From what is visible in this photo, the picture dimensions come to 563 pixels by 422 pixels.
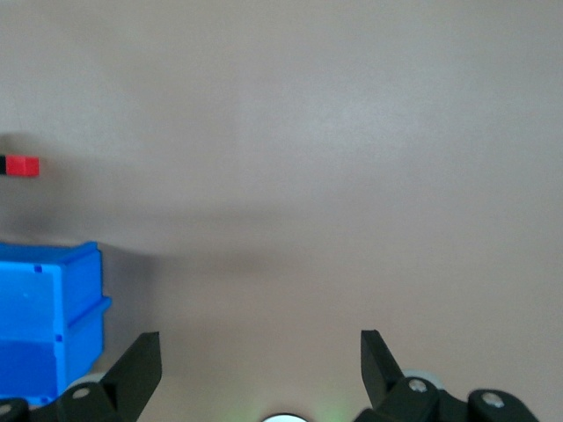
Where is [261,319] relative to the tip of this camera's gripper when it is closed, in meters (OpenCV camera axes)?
(-0.034, 0.159, 0.529)

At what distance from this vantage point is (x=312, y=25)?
60.5 centimetres

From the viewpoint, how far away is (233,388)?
2.360 feet

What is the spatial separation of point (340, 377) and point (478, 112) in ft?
1.915

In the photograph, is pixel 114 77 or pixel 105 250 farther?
pixel 105 250

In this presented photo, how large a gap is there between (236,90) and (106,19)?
272 millimetres

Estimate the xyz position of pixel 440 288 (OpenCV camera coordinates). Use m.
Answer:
(0.308, 0.151, 0.667)

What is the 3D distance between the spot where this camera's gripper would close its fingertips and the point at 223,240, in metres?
0.519

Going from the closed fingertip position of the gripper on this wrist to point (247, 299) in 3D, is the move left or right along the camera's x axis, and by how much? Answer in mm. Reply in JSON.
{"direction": "left", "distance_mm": 62}

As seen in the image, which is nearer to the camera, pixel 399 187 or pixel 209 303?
pixel 399 187

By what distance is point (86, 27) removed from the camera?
0.622 metres

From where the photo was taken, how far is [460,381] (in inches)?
27.32

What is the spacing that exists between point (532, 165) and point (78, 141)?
0.860 metres

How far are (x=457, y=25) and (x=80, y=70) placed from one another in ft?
2.275

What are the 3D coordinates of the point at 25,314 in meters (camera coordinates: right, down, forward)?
(-0.527, 0.208, 0.689)

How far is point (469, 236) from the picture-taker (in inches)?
25.56

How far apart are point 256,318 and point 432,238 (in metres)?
0.382

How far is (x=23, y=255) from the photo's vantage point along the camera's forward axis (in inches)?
23.45

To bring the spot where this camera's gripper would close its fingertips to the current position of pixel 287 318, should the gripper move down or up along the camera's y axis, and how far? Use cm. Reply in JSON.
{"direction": "down", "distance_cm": 15.6}

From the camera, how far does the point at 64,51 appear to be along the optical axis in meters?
0.630

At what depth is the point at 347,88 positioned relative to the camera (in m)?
0.618

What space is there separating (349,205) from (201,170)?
0.957ft

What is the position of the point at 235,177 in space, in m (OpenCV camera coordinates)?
(-0.093, -0.067, 0.652)

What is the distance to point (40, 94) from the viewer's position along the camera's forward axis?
644 millimetres

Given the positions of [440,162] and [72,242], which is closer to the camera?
[440,162]
